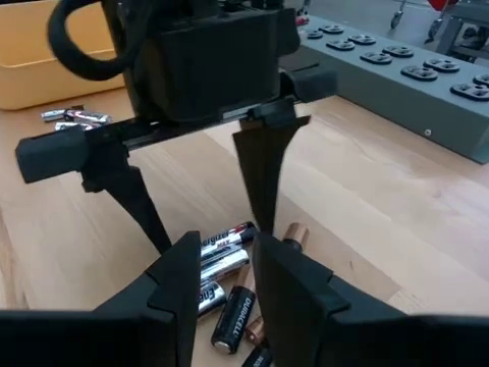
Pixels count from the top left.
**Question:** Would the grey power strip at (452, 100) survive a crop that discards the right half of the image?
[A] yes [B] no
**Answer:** B

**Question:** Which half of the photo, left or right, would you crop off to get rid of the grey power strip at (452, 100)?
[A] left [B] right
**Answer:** B

